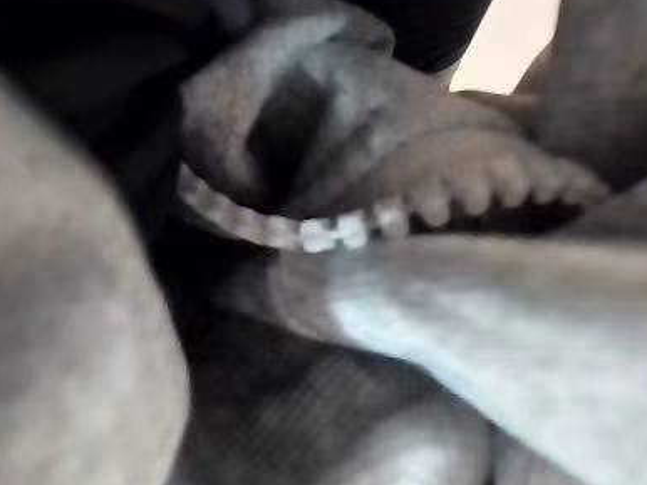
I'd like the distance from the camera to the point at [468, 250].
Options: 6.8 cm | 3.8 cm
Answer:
6.8 cm
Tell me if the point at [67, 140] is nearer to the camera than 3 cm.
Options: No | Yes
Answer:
No
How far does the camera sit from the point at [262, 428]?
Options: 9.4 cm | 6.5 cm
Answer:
6.5 cm
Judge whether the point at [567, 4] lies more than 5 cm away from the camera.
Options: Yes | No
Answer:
Yes
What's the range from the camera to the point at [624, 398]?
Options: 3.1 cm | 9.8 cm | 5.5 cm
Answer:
5.5 cm
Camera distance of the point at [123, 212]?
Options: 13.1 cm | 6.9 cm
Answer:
6.9 cm
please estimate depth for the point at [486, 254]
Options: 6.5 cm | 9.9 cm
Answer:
6.5 cm
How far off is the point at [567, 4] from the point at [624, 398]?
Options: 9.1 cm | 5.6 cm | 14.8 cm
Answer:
5.6 cm
